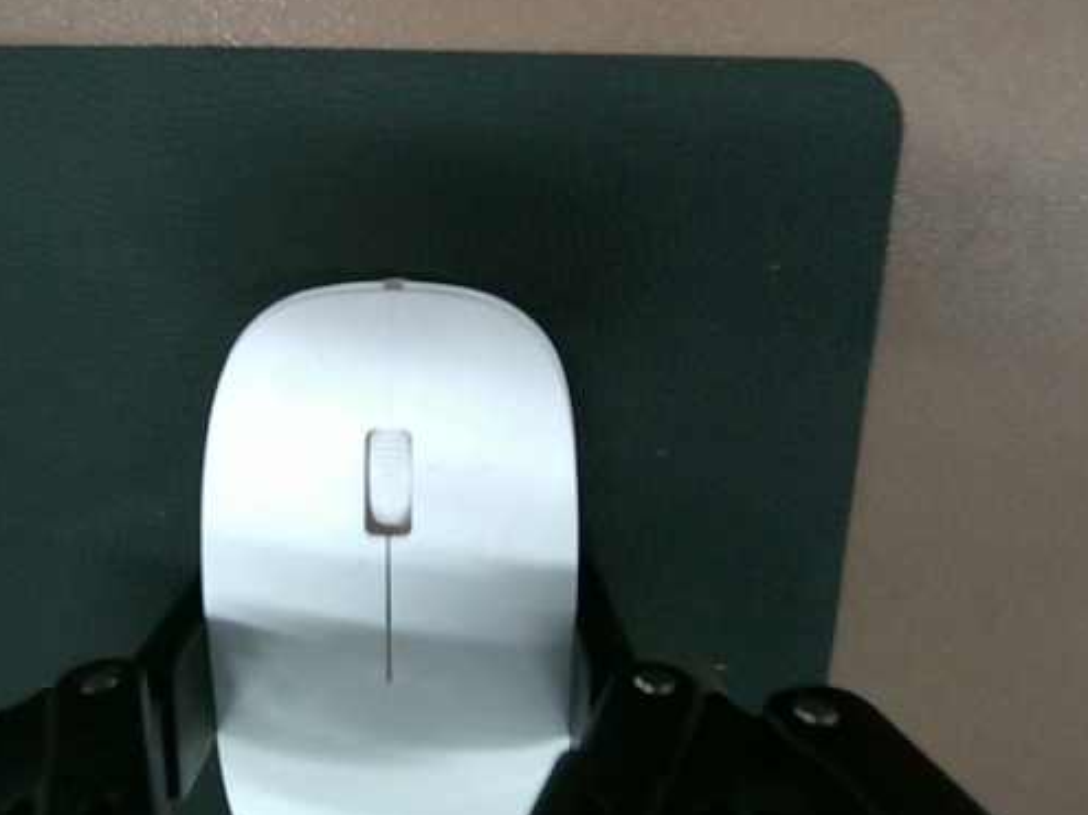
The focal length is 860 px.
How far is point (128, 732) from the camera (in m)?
0.099
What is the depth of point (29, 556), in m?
0.147
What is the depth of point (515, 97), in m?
0.131
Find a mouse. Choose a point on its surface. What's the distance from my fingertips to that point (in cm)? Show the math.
Where the fingertips would meet: pixel (399, 632), depth ≈ 16.4 cm
Mouse: pixel (390, 464), depth ≈ 12.9 cm
Ahead = object depth - fingertip depth = 12.9 - 16.4 = -3.5 cm
Right of the fingertips ≈ 0.1 cm
Down from the fingertips ≈ -3.9 cm
Straight-line distance = √(ahead² + right² + down²) = √((-3.5)² + 0.1² + (-3.9)²) = 5.2 cm
